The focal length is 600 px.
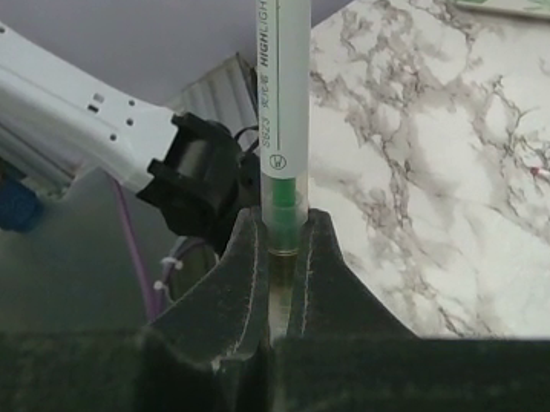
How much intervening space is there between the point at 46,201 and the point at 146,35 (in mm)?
272

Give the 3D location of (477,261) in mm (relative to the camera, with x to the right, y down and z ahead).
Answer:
(158, 43, 467)

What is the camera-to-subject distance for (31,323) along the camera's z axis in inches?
28.52

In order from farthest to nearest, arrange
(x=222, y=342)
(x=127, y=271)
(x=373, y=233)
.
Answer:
1. (x=127, y=271)
2. (x=373, y=233)
3. (x=222, y=342)

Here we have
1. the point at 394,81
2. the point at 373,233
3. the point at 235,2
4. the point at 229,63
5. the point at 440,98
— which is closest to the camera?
the point at 373,233

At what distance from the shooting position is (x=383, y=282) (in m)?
0.503

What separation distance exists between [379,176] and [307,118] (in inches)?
17.92

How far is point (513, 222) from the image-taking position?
465mm

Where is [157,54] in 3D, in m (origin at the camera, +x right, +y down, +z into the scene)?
(-0.151, -0.195, 0.770)

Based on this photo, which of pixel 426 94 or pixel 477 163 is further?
pixel 426 94

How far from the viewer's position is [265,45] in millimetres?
107

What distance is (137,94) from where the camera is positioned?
2.655 feet

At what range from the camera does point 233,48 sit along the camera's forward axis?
787 mm

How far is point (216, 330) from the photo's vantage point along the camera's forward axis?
0.264 feet

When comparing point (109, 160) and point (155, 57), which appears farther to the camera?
point (155, 57)

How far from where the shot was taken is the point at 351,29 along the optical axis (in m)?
0.699

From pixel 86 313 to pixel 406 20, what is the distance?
0.479 meters

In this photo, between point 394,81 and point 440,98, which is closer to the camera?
point 440,98

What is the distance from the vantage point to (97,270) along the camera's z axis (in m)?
0.712

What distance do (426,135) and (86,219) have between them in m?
0.446

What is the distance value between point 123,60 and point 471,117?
0.450 metres

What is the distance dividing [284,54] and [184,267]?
21.71 inches

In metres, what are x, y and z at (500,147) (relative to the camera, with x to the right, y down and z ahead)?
(0.195, -0.050, 0.506)
